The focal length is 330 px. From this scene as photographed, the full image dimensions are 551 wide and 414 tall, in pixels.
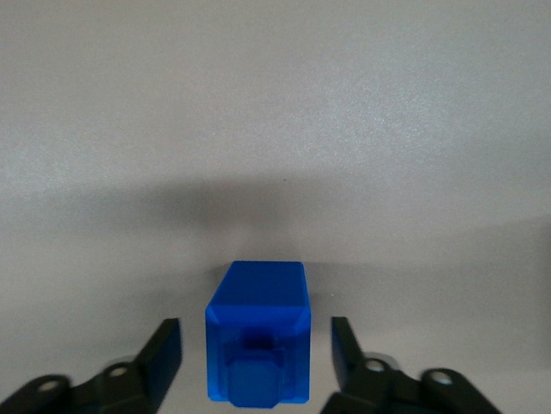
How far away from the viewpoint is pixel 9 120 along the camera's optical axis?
0.200 metres

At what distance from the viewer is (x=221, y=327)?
14.2 cm

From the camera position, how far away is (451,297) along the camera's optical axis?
0.208 meters

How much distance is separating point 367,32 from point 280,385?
186 mm

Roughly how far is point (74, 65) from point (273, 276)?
17.0 cm

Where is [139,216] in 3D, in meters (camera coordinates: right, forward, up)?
(-0.087, 0.206, -0.005)

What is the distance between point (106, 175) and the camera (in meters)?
0.203

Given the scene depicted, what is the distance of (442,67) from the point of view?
189 millimetres

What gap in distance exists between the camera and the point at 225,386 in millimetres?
140

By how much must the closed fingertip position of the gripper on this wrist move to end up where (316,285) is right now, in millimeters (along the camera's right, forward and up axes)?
(33, 54, 4)

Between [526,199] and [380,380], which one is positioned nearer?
[380,380]

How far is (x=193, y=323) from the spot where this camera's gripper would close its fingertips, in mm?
79

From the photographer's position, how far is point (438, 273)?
0.677 ft

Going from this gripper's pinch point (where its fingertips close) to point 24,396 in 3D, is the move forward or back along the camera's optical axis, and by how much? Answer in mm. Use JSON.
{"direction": "back", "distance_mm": 63}

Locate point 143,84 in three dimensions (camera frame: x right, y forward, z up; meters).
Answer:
(-0.080, 0.195, 0.073)

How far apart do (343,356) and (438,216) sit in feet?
0.409

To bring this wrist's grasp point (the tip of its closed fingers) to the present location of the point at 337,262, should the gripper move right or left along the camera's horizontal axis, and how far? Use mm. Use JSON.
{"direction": "right", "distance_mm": 46}

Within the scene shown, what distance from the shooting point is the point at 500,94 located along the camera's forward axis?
19.0cm

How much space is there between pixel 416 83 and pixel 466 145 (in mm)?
47

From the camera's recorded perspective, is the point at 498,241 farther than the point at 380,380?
Yes

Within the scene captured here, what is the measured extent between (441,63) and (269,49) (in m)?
0.099

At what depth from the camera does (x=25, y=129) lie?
20.0cm

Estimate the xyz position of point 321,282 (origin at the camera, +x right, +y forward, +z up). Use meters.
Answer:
(0.027, 0.209, -0.047)

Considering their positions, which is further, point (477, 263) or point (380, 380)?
point (477, 263)

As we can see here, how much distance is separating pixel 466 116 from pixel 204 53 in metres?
0.157

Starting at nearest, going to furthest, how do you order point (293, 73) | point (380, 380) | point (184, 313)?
point (380, 380) → point (293, 73) → point (184, 313)

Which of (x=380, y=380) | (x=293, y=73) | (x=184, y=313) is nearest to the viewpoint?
(x=380, y=380)
